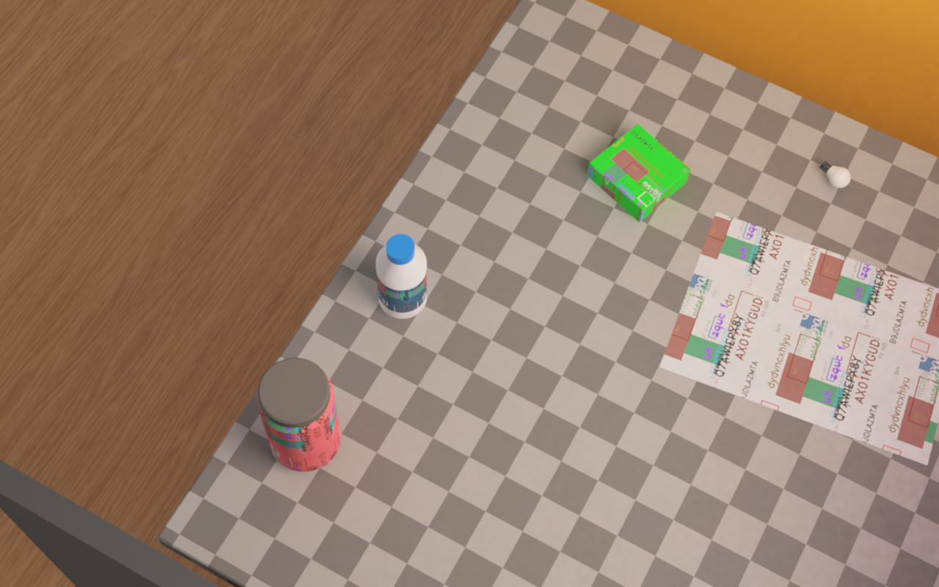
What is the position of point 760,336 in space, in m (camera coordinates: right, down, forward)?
(0.320, 0.047, 1.473)

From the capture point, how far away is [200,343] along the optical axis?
241.2cm

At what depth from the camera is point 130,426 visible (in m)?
2.338

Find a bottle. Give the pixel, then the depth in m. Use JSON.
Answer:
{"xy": [401, 277], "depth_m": 1.395}

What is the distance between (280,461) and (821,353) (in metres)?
0.597

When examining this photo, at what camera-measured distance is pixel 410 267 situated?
4.564 ft

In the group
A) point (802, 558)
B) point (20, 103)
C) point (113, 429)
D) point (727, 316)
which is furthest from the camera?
point (20, 103)

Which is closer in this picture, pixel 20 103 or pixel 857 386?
pixel 857 386

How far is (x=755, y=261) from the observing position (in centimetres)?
151.4

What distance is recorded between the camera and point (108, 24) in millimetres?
2721

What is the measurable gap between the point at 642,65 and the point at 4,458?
1.340 metres

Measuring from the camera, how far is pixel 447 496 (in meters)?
1.383

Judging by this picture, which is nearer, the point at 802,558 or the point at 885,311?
the point at 802,558

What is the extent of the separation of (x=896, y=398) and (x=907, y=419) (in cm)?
2.5

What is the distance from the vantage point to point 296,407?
127.5cm

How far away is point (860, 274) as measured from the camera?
151.0cm

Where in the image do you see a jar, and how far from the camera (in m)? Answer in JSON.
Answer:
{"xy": [299, 414], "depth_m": 1.272}

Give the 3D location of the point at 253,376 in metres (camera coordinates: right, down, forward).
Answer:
(-0.385, 0.148, 2.385)

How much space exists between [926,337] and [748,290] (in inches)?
7.89
